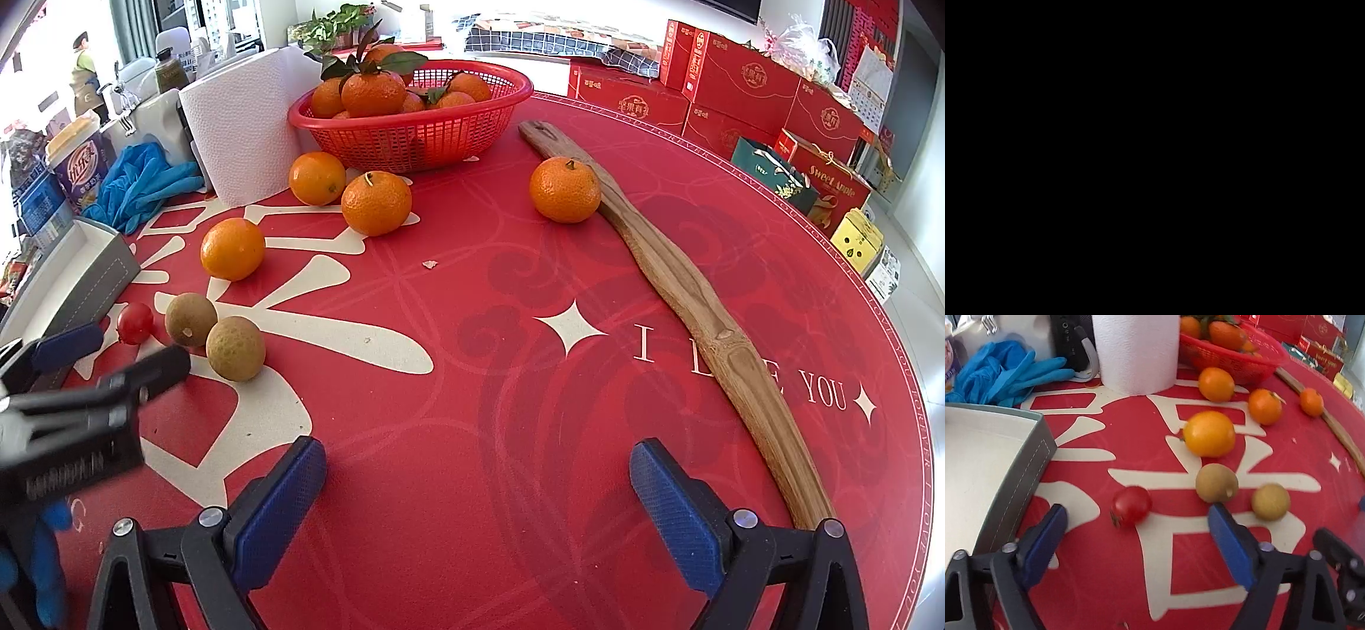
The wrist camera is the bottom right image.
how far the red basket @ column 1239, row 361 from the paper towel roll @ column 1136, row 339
~0.10 meters

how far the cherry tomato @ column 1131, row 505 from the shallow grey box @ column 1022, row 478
~0.07 meters

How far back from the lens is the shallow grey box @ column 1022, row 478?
Roughly 0.11 meters.

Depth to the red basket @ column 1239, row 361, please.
Roughly 0.16 meters from the viewpoint.

